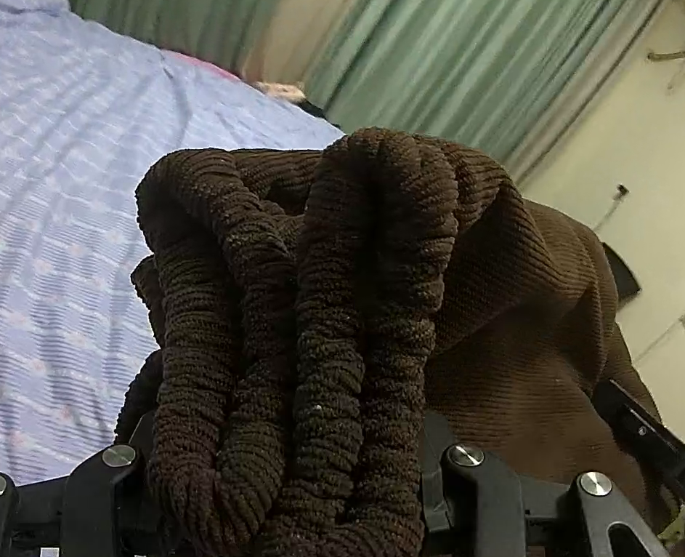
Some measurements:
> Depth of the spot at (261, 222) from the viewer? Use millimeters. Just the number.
90
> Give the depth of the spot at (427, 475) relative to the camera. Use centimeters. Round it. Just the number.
8
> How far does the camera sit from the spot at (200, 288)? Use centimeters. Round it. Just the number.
9
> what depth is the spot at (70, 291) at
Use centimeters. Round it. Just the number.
52
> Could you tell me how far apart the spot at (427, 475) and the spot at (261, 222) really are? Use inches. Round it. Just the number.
2
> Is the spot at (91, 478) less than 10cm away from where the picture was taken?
yes
